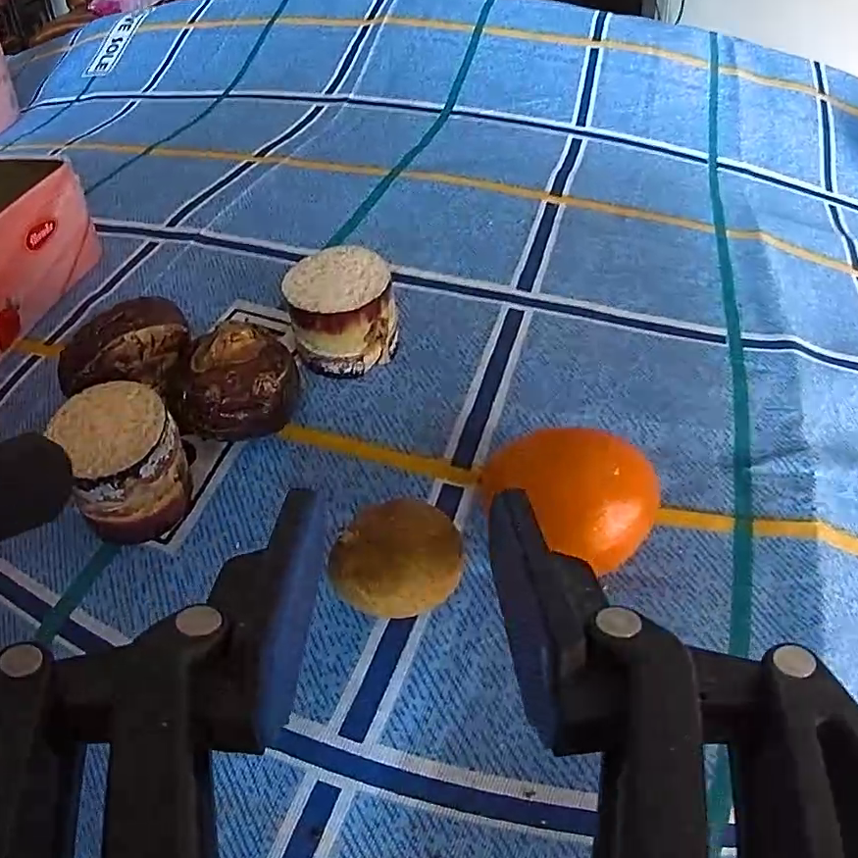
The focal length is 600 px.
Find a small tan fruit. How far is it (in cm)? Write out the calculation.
Pixel: (396, 557)
Opposite edges: (344, 527), (453, 592)
Size in the image = √((453 − 344)² + (592 − 527)²) = 127 px
Physical size ≈ 2.7 cm
Depth = focal length × physical size ÷ size in the image = 600 × 2.7 ÷ 127 = 12.8 cm
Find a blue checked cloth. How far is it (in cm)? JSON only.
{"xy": [688, 283], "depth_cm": 21.5}
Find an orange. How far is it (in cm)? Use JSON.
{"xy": [576, 494], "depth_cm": 12.0}
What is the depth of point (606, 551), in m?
0.117
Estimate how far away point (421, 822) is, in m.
0.092
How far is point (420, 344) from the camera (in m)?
0.196
